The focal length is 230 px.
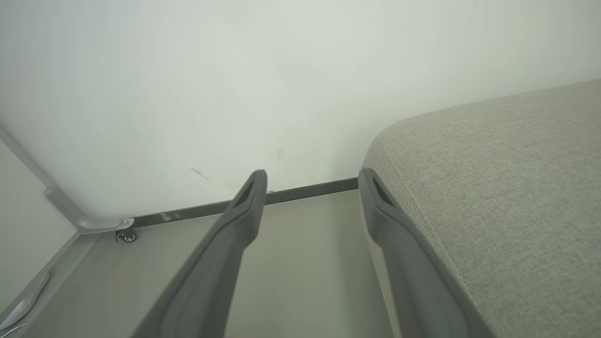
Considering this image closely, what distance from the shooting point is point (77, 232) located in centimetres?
75.0

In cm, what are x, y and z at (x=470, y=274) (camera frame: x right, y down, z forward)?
(13.1, 8.1, 17.6)

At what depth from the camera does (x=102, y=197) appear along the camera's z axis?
2.440ft

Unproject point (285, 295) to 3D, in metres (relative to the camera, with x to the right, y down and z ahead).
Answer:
(-0.033, 0.287, 0.527)

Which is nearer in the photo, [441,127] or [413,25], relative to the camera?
[441,127]

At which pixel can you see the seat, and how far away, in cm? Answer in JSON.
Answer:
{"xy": [507, 187], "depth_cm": 20.2}

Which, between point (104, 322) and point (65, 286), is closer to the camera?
point (104, 322)

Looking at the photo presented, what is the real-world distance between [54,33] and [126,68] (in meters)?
0.16

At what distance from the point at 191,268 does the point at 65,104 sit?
78.4cm

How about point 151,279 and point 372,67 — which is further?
point 151,279

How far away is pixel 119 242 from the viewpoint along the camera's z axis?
30.77 inches

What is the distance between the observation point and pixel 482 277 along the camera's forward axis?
6.65 inches

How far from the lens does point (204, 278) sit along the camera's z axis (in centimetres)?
6.2

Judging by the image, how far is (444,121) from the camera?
31.7 centimetres

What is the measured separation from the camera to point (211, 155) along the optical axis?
0.67 metres

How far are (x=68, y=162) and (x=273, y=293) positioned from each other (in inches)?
27.86

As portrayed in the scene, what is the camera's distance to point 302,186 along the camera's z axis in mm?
737

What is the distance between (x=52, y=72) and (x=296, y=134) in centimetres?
60.6
